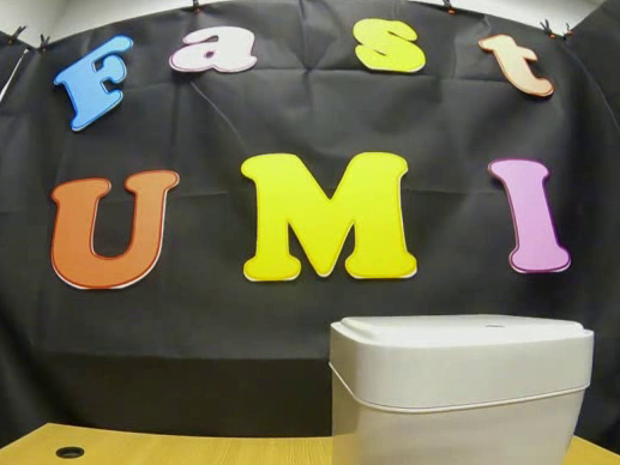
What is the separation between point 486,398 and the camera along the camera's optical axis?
0.199m

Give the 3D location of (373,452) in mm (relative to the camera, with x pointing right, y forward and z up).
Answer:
(44, 193, -146)

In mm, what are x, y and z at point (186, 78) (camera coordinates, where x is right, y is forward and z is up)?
(-273, 833, 441)

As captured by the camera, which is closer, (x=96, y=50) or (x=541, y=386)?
(x=541, y=386)

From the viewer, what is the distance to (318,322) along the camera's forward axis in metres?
0.686

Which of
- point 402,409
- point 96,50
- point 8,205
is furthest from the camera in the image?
point 96,50

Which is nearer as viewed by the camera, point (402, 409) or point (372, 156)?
point (402, 409)

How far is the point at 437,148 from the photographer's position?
0.807 metres

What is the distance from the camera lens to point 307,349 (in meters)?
0.665

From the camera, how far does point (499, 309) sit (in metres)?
0.712

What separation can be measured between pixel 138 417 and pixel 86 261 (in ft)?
1.232

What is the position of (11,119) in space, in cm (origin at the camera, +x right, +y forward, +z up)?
(-69.6, 70.2, 37.9)

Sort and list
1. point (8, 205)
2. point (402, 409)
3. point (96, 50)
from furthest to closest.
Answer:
1. point (96, 50)
2. point (8, 205)
3. point (402, 409)

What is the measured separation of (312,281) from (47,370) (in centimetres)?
58.2

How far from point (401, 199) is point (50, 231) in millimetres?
726

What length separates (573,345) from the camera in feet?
0.697

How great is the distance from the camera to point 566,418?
207mm

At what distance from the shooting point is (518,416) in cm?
20.1

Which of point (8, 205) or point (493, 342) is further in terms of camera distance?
point (8, 205)

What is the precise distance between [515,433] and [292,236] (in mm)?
582

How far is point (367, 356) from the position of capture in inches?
8.36

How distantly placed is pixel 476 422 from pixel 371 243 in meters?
0.551

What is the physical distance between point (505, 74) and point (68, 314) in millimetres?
1252
